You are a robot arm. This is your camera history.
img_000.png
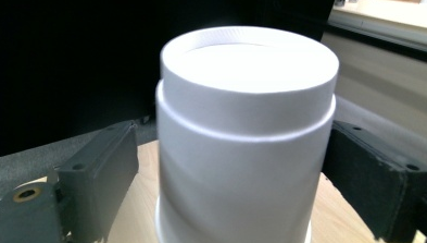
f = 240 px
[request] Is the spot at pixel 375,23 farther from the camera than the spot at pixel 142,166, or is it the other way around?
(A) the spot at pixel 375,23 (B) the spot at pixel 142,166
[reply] A
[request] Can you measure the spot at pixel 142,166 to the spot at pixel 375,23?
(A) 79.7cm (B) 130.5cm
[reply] B
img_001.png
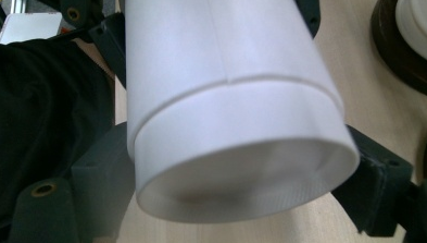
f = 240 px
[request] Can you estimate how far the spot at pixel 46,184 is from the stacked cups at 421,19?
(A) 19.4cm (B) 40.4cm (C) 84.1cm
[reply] A
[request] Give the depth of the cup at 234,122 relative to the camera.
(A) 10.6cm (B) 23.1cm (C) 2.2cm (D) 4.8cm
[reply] D
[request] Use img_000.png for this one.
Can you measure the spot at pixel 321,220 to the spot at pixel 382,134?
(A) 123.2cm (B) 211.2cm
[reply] A
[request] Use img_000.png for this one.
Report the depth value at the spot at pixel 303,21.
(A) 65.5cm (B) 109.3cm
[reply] B
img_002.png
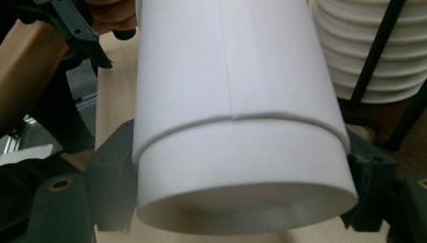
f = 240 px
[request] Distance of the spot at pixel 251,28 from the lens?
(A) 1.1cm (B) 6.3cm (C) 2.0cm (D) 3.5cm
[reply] B
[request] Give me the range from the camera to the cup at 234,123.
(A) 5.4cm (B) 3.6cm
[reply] A
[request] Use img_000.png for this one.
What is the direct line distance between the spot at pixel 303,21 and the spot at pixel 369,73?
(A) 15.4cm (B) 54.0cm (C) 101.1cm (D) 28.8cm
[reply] B
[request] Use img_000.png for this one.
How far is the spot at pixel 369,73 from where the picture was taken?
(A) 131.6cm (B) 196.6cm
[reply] A
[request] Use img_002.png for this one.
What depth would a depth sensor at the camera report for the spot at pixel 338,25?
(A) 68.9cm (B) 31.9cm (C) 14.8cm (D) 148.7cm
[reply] C
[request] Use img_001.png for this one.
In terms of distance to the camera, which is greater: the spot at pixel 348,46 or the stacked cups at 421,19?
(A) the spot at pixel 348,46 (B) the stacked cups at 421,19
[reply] A
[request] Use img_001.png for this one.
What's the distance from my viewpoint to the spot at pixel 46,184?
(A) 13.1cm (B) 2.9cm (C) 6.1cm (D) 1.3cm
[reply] C
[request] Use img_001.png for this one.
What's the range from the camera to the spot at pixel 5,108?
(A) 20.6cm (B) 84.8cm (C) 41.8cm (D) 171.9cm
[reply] A
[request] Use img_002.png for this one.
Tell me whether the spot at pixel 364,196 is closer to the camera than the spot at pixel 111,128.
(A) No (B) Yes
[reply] B
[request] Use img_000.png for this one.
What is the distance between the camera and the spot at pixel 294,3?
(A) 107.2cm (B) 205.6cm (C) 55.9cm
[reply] A
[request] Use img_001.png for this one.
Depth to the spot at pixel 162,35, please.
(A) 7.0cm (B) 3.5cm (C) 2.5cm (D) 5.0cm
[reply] A
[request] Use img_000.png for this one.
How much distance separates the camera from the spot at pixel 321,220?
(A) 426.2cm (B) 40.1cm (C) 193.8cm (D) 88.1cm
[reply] B
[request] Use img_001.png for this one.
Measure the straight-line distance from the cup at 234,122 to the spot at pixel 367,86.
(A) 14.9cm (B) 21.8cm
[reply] A
